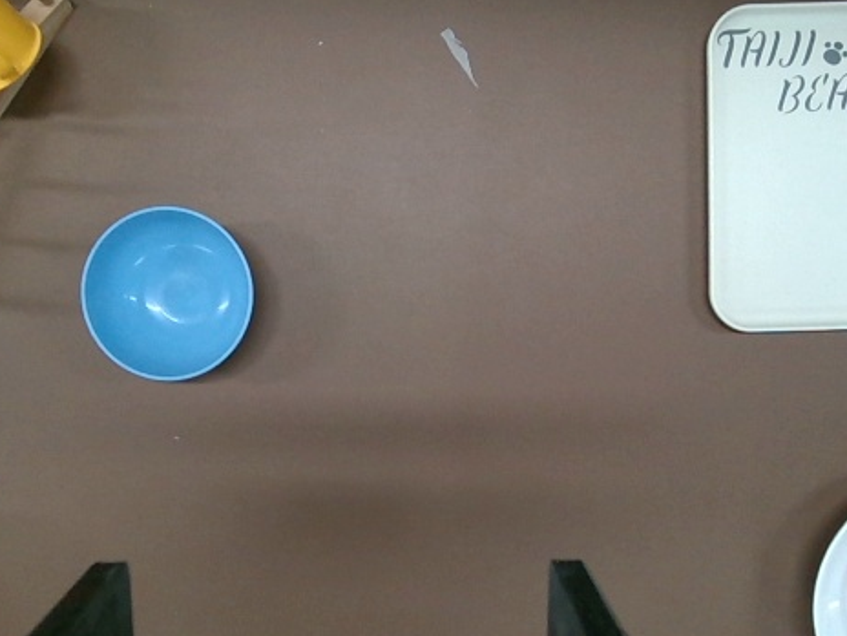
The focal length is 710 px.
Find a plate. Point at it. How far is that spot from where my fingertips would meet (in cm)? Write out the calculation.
Where the fingertips would meet: at (342, 575), depth: about 16.4 cm
Plate: at (838, 117), depth: about 57.3 cm
Ahead = object depth - fingertip depth = 57.3 - 16.4 = 40.9 cm
Right of the fingertips: about 37.9 cm
Down from the fingertips: about -21.7 cm
Straight-line distance = sqrt(ahead^2 + right^2 + down^2) = sqrt(40.9^2 + 37.9^2 + (-21.7)^2) = 59.8 cm
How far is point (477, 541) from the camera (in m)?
0.596
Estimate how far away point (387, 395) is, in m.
0.594
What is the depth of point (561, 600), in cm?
13.7
